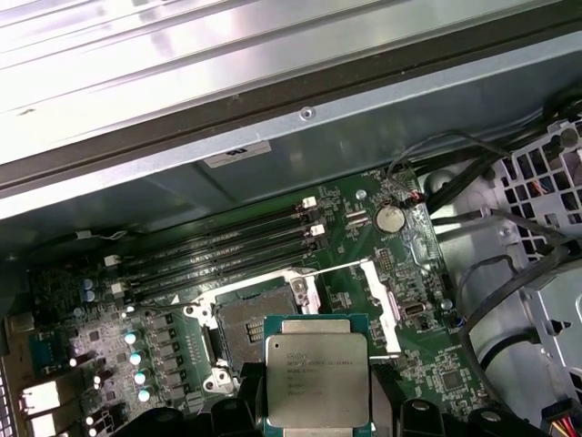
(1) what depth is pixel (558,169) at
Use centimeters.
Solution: around 21.5 centimeters
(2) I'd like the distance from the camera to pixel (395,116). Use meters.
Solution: around 0.149 meters
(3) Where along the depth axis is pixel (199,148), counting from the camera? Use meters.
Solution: around 0.124 meters
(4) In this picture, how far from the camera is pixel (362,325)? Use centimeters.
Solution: around 15.7 centimeters
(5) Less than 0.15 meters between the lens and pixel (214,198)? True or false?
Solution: false
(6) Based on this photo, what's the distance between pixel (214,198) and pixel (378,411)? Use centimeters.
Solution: around 14.9 centimeters
